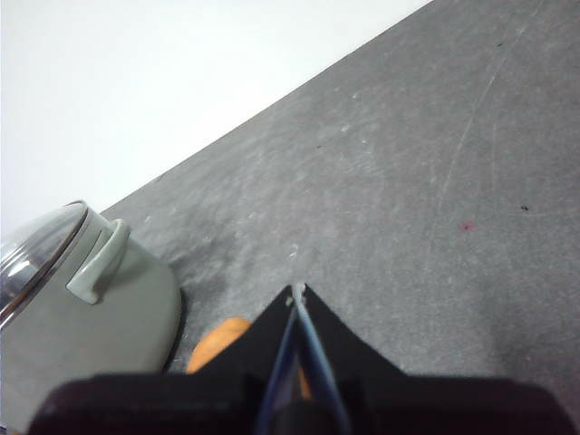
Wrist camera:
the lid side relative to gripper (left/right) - Left
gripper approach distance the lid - 10.9 inches
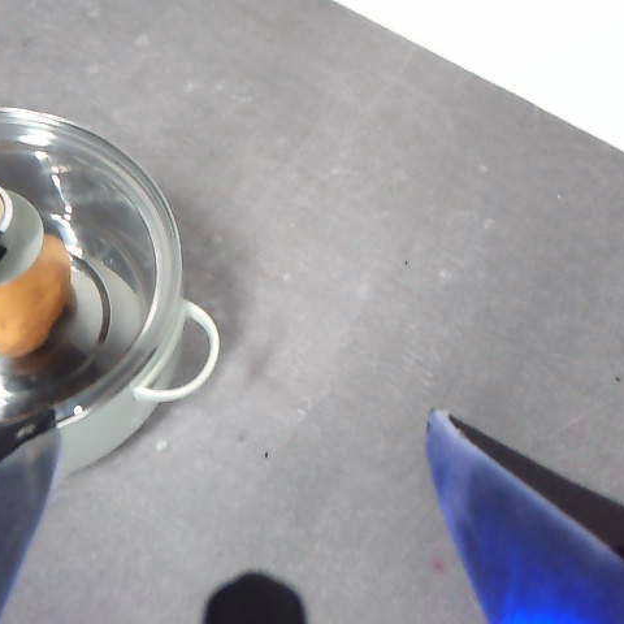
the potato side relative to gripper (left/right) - Left
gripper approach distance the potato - 9.9 inches
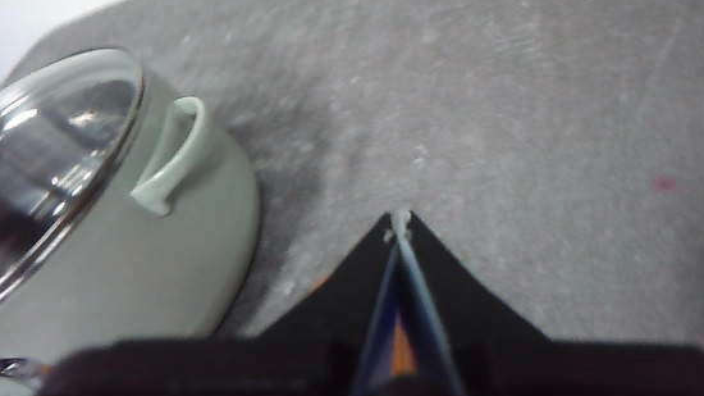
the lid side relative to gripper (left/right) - Left
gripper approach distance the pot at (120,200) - 6.1 inches
